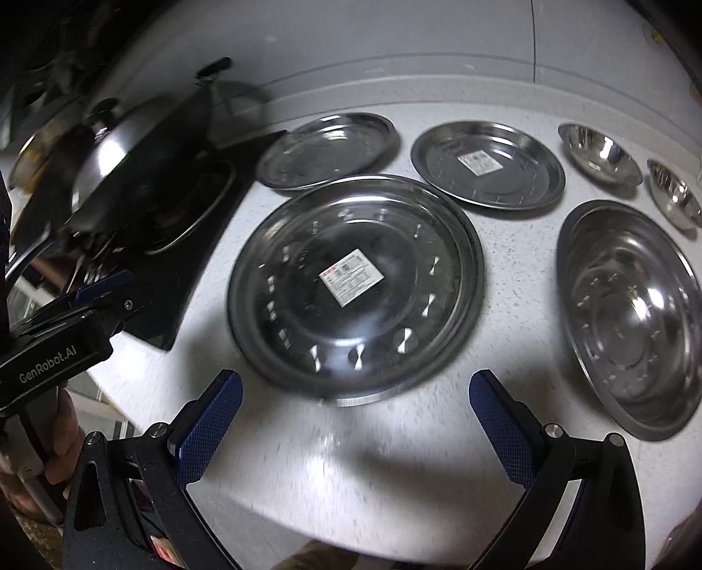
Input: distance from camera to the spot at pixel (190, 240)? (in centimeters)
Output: 31.3 centimeters
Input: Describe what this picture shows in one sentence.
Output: Several shiny metal plates and bowls are laid out on a pale speckled counter beside a stove with a wok on it, with a gripper's two blue-padded jaws in the foreground.
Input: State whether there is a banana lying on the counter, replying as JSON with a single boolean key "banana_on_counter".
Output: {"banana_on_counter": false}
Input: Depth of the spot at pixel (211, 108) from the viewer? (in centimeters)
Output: 28.5 centimeters
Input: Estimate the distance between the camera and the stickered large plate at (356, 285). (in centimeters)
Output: 20.8 centimeters
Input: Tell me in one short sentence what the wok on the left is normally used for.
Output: It is normally used for cooking food, such as stir-frying, over a stove.
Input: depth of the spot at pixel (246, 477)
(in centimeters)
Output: 15.4 centimeters
